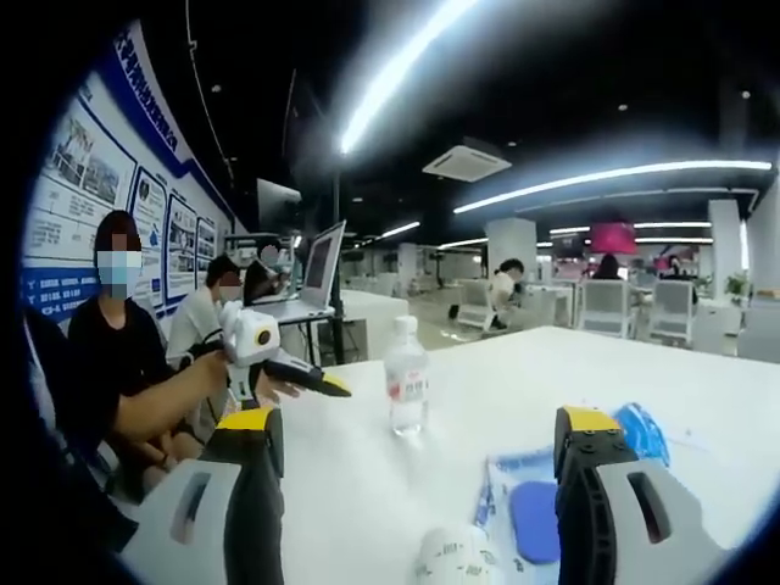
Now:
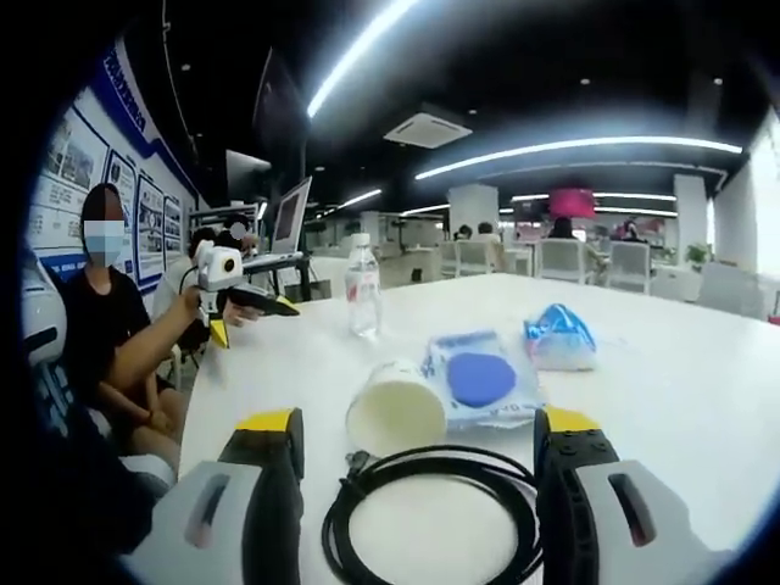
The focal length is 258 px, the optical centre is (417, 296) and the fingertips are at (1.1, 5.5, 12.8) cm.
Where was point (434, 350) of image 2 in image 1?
[494, 474]
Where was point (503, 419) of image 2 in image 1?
out of view
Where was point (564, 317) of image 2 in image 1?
[641, 424]
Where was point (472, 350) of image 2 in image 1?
[539, 476]
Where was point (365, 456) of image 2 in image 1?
out of view
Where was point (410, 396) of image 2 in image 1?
out of view
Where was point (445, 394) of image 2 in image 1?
[508, 546]
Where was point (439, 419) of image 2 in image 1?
out of view
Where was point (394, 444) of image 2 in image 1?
out of view
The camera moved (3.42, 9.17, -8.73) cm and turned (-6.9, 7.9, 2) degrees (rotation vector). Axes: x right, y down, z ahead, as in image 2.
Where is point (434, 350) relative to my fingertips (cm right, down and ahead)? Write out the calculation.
Same point in image 1: (494, 474)
Lens distortion: too large to triangulate
Depth ~ 35.4 cm
Right of the camera = (x - centre x) * depth / focal length = (434 - 417) * 35.4 / 258 = 2.3 cm
Down from the camera = (y - centre y) * depth / focal length = (350 - 296) * 35.4 / 258 = 7.4 cm
Offset = (right, down, depth) - fingertips = (2.3, 7.4, 35.4) - (1.1, 5.5, 12.8) = (1.2, 1.9, 22.6) cm
Is that point where the fingertips would close? no
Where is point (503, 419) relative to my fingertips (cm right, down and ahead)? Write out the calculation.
Same point in image 1: out of view, so can't triangulate
Depth ~ 18.1 cm
Right of the camera ~ 6.9 cm
Down from the camera ~ 9.8 cm
Offset = (right, down, depth) - fingertips = (6.9, 9.8, 18.1) - (1.1, 5.5, 12.8) = (5.8, 4.3, 5.3) cm
Is that point where the fingertips would close? no
